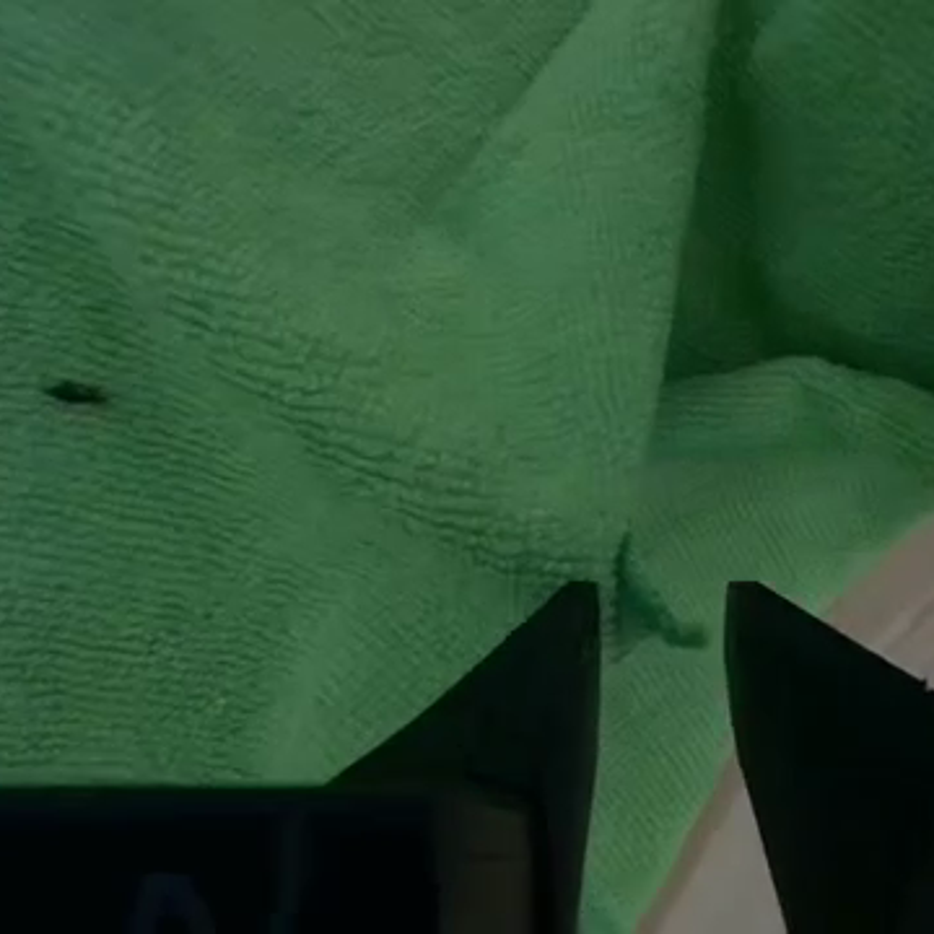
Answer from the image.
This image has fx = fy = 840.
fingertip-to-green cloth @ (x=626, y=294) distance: 5.1 cm
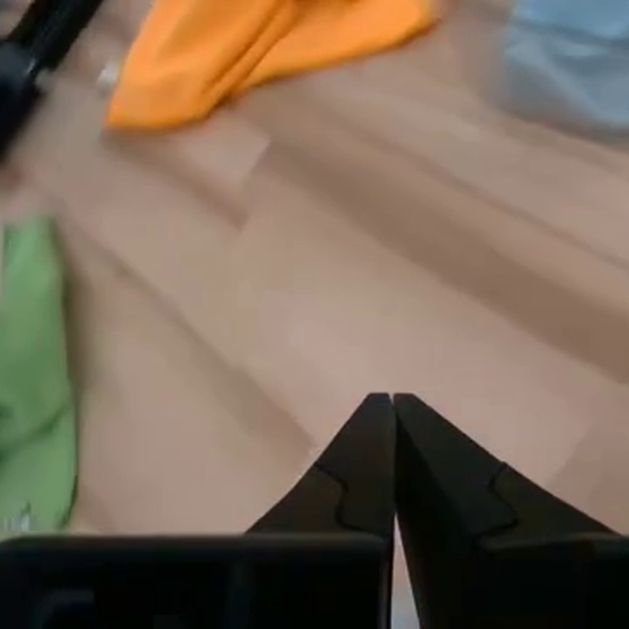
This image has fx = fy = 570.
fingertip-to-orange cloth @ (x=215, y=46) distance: 38.7 cm
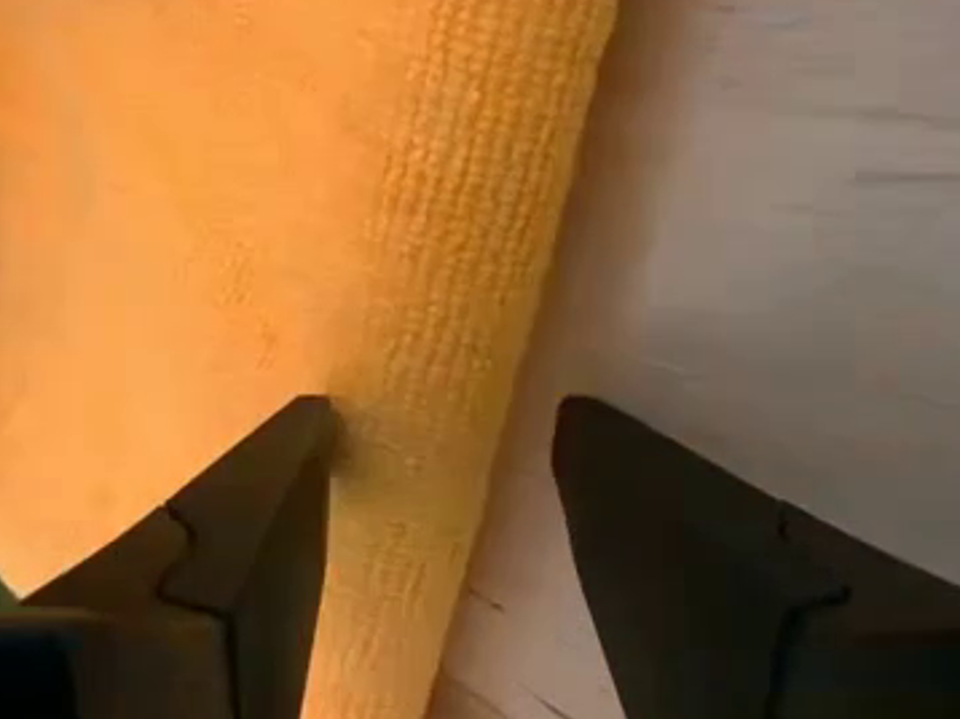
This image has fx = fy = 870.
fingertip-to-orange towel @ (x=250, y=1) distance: 6.6 cm
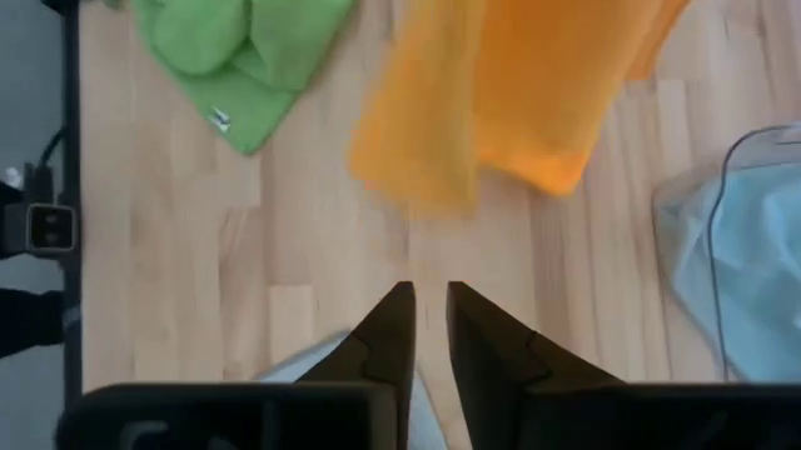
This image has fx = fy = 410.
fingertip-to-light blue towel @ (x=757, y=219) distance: 34.0 cm
